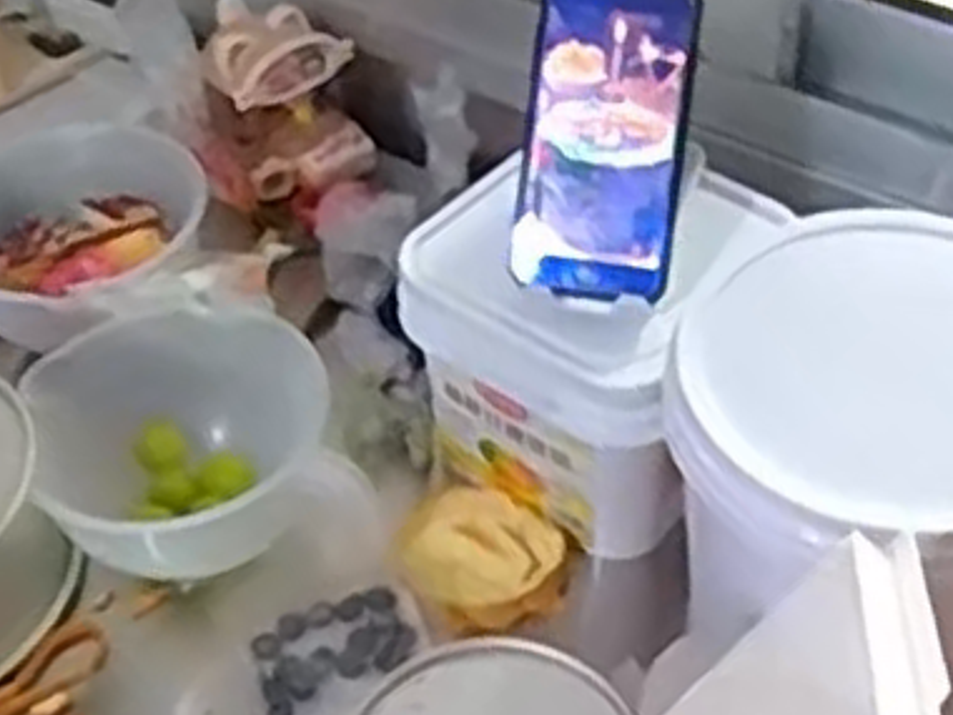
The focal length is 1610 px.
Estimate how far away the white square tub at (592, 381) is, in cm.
86.8
